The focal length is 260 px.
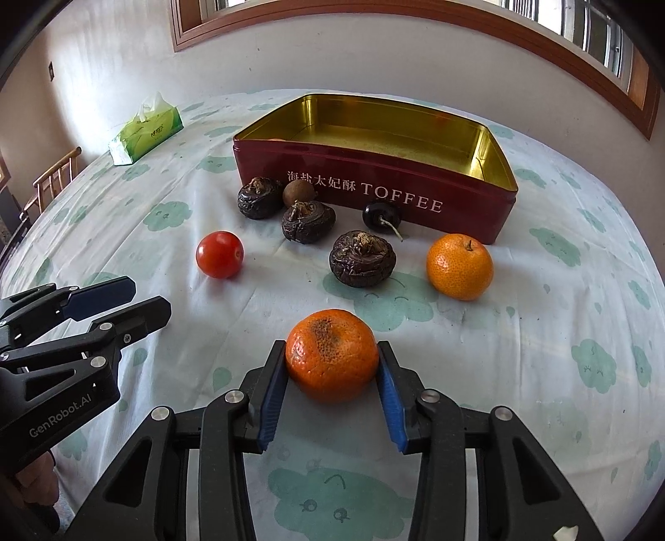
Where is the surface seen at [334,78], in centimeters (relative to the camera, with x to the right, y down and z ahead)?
(0.9, -54.4, 52.1)

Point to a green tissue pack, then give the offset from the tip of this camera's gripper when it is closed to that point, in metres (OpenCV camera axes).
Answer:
[145,130], offset (-0.328, -0.304, 0.172)

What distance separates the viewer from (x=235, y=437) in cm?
6.2

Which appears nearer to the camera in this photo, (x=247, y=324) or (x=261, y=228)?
(x=247, y=324)

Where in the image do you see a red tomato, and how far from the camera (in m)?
(219,254), 0.143 m

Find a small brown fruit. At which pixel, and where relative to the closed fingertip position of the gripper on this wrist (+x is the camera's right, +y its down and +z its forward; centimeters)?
(299, 191), offset (-2.5, -10.4, 5.1)

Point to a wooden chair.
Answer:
(50, 178)

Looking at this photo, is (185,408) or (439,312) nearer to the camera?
(185,408)

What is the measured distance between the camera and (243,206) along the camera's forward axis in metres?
0.183

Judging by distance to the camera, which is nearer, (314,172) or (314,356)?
(314,356)

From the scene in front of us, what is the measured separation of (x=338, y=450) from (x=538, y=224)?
265 mm

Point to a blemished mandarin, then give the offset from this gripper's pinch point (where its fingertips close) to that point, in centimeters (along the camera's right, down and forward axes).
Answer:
(331,353), offset (-0.1, -0.9, -3.3)

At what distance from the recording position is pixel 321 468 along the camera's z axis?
0.096m

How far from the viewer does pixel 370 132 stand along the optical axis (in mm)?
292

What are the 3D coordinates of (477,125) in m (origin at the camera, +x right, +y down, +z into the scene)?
(0.178, -0.192, 0.230)

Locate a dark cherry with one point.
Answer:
[380,215]

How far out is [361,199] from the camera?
0.618ft

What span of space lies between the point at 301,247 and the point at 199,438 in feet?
0.443

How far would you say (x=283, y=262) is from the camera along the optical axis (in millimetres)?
166

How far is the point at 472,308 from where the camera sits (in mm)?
142

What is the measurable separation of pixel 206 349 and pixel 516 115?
752mm

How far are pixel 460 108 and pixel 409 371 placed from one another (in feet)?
2.186

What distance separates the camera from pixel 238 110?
406mm
